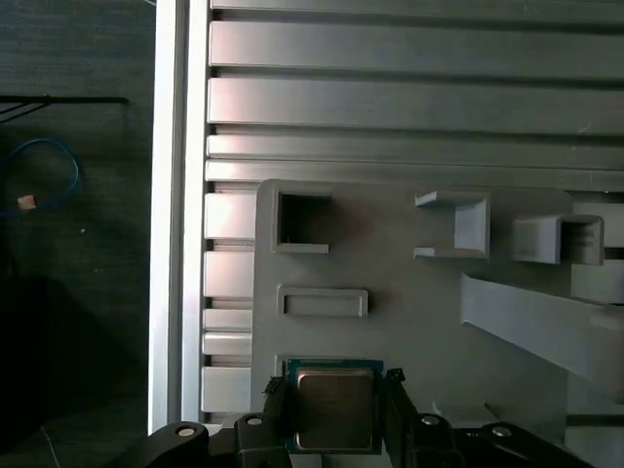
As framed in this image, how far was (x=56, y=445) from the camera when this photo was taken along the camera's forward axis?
1.112 meters

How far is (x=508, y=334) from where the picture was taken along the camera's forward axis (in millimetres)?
207

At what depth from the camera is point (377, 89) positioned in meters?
0.268

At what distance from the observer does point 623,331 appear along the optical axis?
0.125 metres

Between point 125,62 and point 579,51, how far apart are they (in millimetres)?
1185

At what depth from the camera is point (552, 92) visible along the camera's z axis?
0.887ft

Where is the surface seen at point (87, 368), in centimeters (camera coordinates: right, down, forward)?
(-64.7, 37.3, 110.7)

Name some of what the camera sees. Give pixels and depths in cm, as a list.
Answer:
- cpu [334,414]: 14.9 cm

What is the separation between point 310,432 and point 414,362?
134 millimetres

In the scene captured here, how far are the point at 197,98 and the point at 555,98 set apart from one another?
0.252m

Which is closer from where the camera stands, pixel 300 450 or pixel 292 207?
pixel 300 450

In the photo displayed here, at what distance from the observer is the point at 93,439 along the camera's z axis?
3.651 feet

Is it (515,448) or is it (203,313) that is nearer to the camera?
(515,448)

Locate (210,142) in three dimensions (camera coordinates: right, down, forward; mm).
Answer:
(-70, -67, 267)

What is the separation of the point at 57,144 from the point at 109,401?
76.4 centimetres

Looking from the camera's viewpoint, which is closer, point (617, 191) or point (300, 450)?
point (300, 450)

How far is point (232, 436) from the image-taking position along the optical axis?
0.372 ft

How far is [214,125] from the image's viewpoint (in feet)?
0.886
